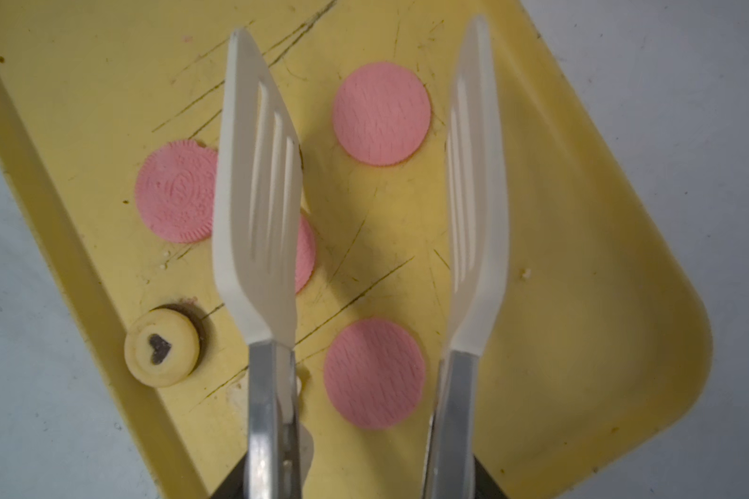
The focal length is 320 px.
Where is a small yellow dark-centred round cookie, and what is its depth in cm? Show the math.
Position in the image: (160, 341)
Edge pixels: (128, 367), (194, 328)
Size in the image = sqrt((194 - 128)**2 + (367 - 328)**2) = 77 px
Actual size ~ 3.1 cm
Distance = focal length * actual size / size in the image = 320 * 3.1 / 77 = 12.9 cm
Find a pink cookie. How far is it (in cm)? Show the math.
Position in the image: (381, 107)
Edge pixels: (365, 162), (397, 65)
Size in the image = sqrt((397 - 365)**2 + (162 - 65)**2) = 102 px
Actual size ~ 4.3 cm
Distance = focal length * actual size / size in the image = 320 * 4.3 / 102 = 13.5 cm
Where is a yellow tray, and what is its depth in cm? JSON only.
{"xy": [91, 79], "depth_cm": 14.6}
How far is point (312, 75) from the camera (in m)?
0.14
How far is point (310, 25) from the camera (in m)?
0.14
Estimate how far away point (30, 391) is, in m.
0.14
